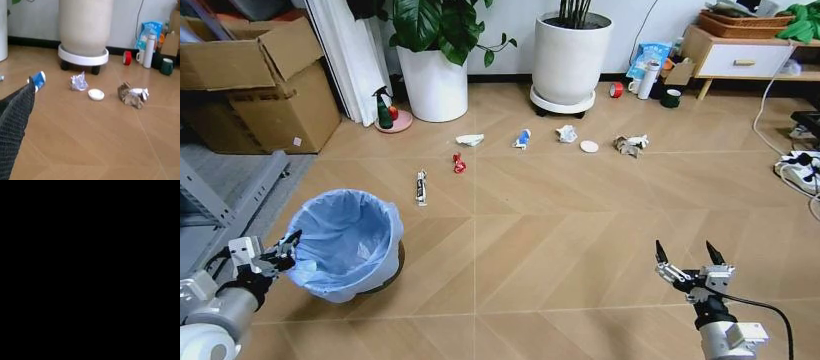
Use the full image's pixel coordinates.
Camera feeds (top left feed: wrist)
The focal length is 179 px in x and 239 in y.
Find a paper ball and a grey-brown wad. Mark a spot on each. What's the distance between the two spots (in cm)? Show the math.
Paper ball: at (79, 81), depth: about 108.2 cm
Grey-brown wad: at (132, 95), depth: about 102.6 cm
Difference across the image: about 31.4 cm
Depth difference = 108.2 - 102.6 = 5.6 cm
Total distance = sqrt(difference across the image^2 + depth difference^2) = sqrt(31.4^2 + 5.6^2) = 31.9 cm
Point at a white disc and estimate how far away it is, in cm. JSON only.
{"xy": [96, 95], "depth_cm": 104.1}
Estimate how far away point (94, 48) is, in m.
1.259
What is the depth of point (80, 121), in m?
0.840
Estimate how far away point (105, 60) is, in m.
1.340
